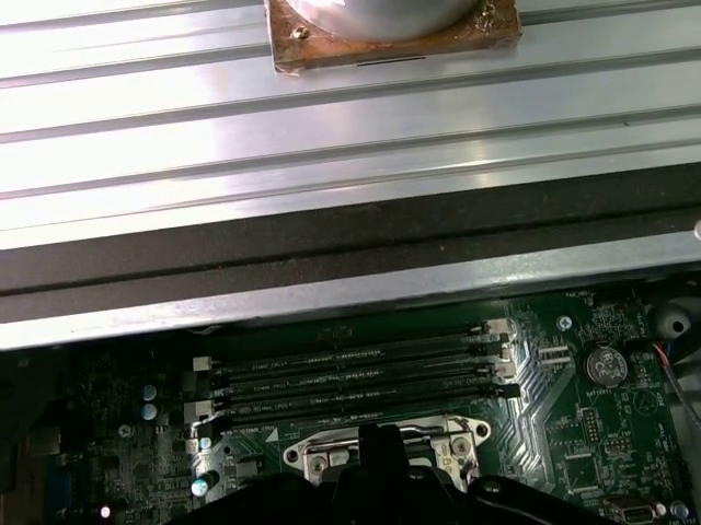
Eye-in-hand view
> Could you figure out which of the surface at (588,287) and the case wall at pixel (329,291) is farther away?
surface at (588,287)
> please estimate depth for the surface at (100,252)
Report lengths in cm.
7.8
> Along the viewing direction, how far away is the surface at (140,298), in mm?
78
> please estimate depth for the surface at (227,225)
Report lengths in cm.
7.9
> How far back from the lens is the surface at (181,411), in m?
0.218
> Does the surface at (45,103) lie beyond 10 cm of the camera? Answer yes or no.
Yes
